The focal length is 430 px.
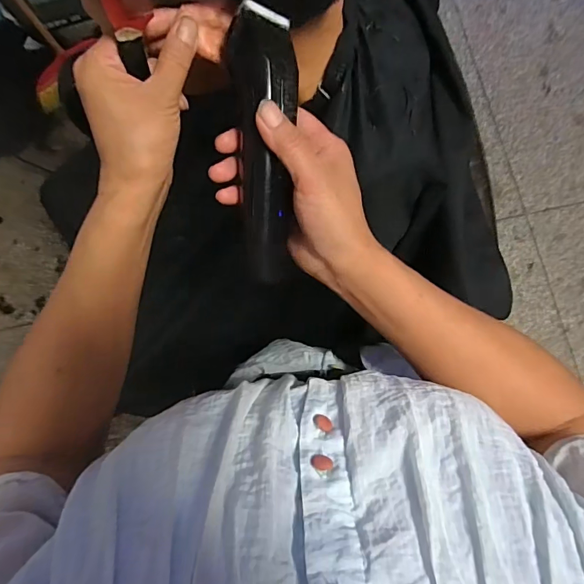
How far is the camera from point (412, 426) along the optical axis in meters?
0.225

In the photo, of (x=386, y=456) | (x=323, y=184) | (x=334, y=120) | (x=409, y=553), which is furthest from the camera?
(x=334, y=120)

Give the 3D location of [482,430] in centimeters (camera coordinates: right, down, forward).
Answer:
(10.3, 7.5, 23.3)

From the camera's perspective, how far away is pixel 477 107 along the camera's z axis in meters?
1.406

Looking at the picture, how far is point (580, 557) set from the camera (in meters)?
0.180

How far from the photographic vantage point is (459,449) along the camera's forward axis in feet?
0.710

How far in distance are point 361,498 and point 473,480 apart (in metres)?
0.052

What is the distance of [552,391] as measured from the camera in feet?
0.968

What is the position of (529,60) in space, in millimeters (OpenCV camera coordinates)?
(816, -796, 1442)

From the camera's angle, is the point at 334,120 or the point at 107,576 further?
the point at 334,120

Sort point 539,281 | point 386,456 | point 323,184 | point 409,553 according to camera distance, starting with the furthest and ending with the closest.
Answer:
1. point 539,281
2. point 323,184
3. point 386,456
4. point 409,553

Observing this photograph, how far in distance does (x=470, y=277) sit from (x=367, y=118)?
0.205 metres

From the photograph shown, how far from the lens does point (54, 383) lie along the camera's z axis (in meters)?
0.283

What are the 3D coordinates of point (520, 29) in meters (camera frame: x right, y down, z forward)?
(0.792, -0.910, 1.454)

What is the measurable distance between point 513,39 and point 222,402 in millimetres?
1724

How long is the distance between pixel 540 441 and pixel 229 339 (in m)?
0.404

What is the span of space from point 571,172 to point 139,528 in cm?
160.0

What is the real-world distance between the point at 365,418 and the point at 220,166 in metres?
0.184

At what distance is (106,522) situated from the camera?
20.0cm

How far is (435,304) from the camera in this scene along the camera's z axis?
0.296 m

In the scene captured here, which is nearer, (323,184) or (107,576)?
(107,576)

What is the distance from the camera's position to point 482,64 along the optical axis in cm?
144.1

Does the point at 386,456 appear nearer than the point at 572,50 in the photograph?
Yes
